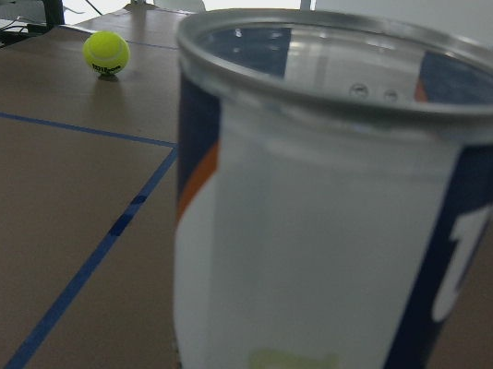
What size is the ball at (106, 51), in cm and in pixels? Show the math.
True size: about 6.5 cm
Endpoints: (91, 67), (121, 37)
Apparent size = sqrt((121 - 91)^2 + (67 - 37)^2) = 42 px
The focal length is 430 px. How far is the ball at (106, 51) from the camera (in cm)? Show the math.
Depth = focal length * true size / apparent size = 430 * 6.5 / 42 = 66.5 cm
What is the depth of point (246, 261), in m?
0.121
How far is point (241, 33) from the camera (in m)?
0.174
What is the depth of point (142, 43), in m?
0.859
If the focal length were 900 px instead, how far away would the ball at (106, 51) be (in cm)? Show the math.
Depth = focal length * true size / apparent size = 900 * 6.5 / 42 = 139.3 cm
